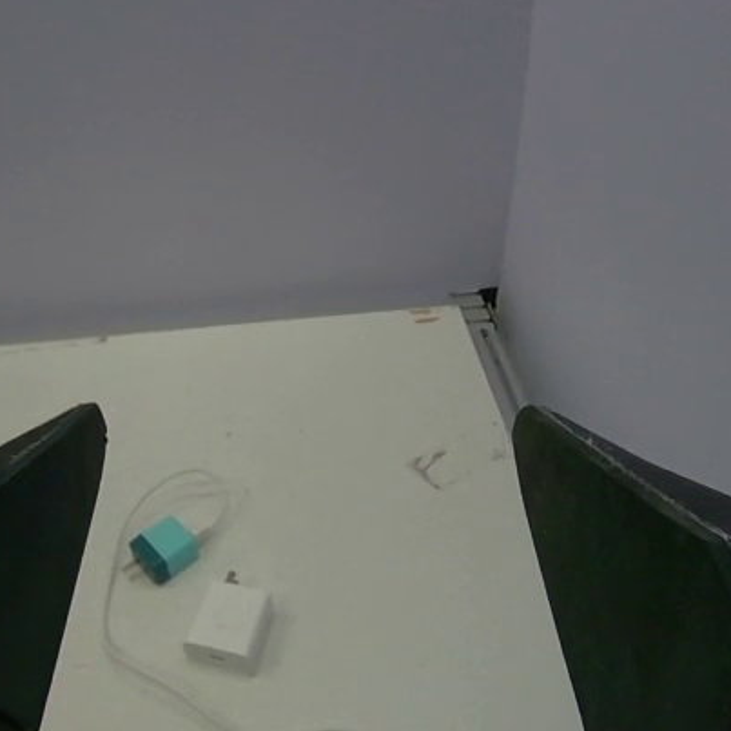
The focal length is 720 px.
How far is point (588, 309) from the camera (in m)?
0.645
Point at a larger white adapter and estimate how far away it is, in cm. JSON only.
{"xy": [229, 633], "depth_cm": 53.6}
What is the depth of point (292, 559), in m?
0.619
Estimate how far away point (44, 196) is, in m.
0.797
